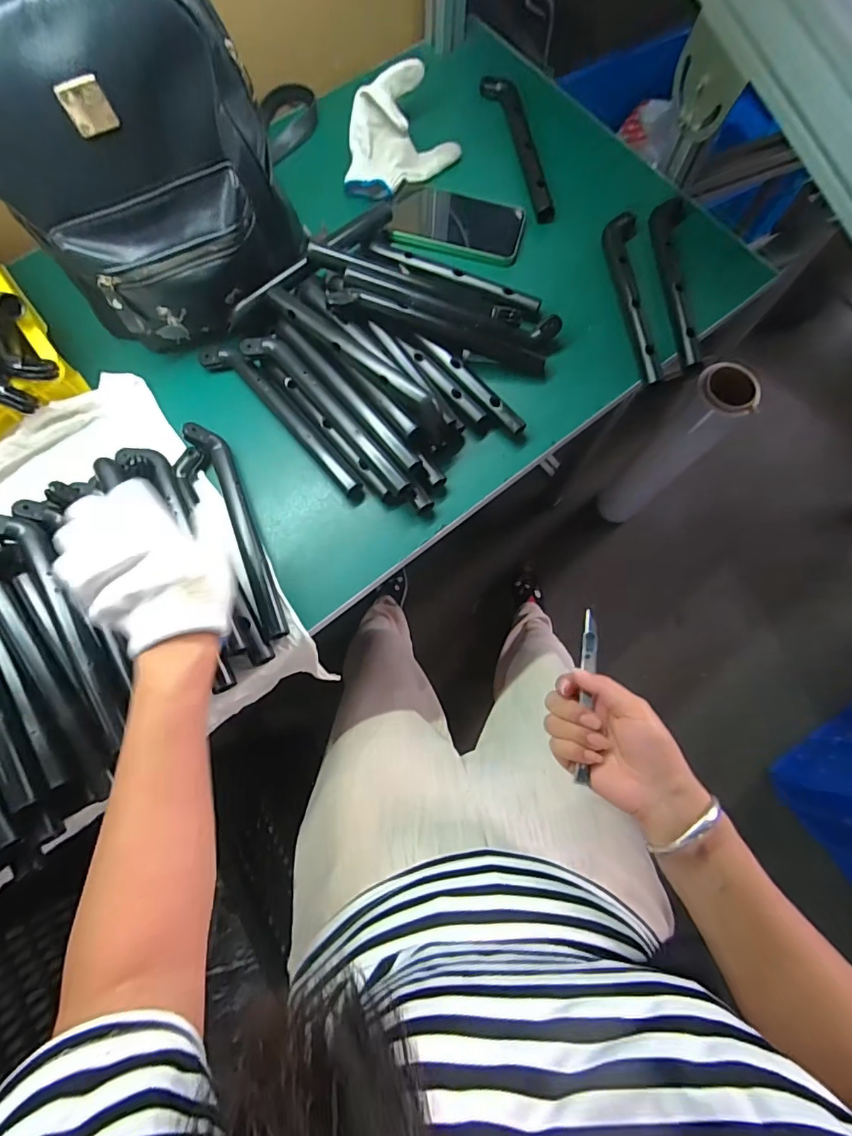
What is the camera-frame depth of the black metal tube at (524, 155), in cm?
63.8
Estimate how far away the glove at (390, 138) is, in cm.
60.3
